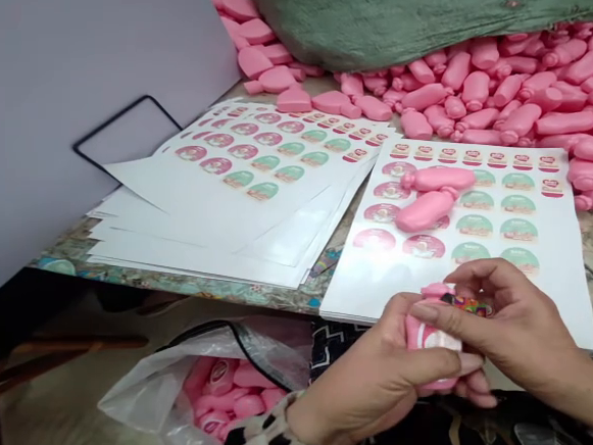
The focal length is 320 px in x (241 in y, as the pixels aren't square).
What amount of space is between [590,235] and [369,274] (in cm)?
26.9

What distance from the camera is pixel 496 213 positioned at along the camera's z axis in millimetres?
317

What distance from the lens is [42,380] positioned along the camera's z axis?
4.038ft

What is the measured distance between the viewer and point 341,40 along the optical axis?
1.677 ft

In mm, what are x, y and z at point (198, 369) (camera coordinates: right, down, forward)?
(-142, 309, 585)

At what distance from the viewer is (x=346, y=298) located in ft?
1.00

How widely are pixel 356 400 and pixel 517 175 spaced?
35.9 cm

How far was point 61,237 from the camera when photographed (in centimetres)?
49.9

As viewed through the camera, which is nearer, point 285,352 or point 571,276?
point 571,276

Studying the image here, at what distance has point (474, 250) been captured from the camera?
298 millimetres

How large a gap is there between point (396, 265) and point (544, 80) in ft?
1.57

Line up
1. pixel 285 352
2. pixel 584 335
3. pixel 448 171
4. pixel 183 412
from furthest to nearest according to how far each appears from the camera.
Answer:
1. pixel 183 412
2. pixel 285 352
3. pixel 448 171
4. pixel 584 335

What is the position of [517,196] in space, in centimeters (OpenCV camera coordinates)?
(25.7, -4.1, 32.4)

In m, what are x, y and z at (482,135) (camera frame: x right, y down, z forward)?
(0.263, -0.168, 0.407)

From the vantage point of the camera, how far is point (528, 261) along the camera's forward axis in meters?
0.27

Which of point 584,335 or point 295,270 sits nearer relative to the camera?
point 584,335

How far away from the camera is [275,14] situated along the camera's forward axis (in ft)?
1.93

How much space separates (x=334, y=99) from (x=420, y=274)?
1.422 ft

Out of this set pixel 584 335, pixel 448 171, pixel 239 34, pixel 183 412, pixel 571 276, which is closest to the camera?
pixel 584 335

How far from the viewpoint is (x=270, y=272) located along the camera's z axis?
376 millimetres

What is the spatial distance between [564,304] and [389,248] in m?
0.18

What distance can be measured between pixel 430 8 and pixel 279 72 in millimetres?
289

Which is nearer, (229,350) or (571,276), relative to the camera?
(571,276)
